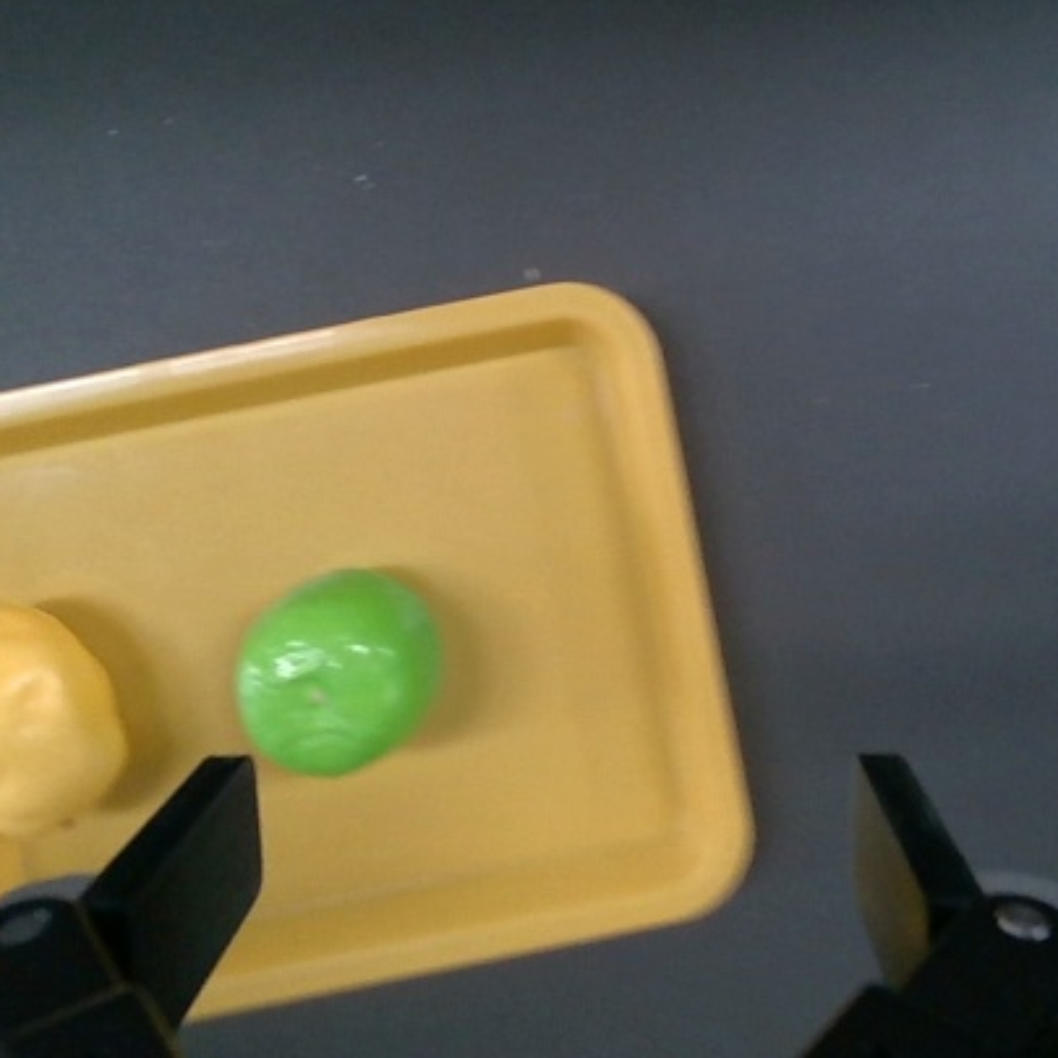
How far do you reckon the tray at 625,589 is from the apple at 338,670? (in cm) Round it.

around 13 centimetres

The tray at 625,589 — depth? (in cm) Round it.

around 43 centimetres

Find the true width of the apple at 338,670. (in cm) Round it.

around 8 centimetres

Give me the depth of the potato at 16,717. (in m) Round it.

around 0.38 metres

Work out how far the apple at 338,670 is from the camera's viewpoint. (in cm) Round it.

around 37 centimetres

